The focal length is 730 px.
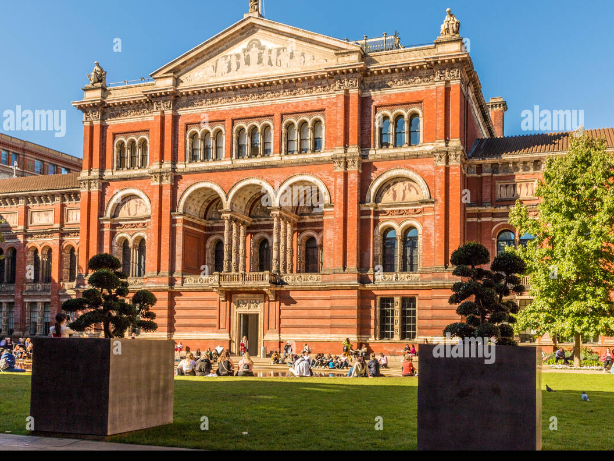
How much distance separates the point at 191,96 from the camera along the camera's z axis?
50240 mm

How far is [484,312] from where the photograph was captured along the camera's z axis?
12914mm

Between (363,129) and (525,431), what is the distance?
1418 inches

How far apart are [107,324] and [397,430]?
251 inches

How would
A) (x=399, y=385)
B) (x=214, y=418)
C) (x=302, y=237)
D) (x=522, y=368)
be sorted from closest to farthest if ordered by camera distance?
(x=522, y=368) < (x=214, y=418) < (x=399, y=385) < (x=302, y=237)

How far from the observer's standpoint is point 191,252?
50.6 m

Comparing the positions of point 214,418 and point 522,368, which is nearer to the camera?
point 522,368

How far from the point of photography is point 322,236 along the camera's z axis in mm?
48411

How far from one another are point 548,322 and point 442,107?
1395 cm

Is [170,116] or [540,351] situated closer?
[540,351]

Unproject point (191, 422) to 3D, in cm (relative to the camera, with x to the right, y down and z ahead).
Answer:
(-244, 404, 1540)

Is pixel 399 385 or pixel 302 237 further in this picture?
pixel 302 237

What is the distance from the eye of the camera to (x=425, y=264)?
1712 inches

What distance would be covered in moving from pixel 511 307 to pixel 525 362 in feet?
7.12

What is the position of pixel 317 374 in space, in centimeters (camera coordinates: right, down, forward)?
(49, 691, 3514)

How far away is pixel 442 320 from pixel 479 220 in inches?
290

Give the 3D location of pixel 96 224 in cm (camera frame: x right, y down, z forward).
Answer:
(-1502, -40, 5190)

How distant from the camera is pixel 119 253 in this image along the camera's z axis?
52009mm

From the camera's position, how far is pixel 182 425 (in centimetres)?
1490

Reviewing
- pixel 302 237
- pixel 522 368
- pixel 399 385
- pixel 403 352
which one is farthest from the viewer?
pixel 302 237

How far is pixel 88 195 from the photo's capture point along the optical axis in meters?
52.4

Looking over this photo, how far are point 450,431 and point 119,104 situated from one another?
4529 cm

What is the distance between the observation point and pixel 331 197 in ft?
150
